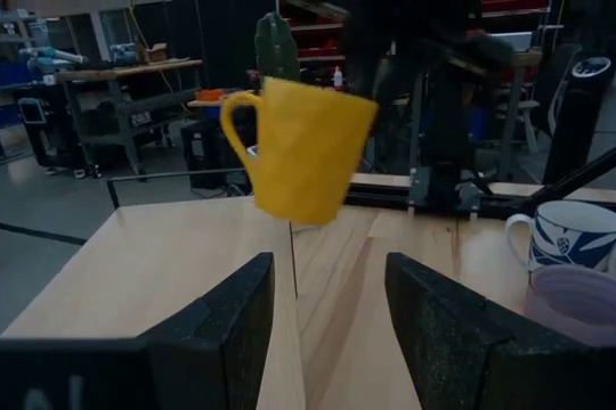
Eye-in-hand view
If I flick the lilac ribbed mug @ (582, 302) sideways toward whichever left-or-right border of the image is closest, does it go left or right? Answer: Right.
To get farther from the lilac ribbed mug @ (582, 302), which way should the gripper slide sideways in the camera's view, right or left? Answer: Left.
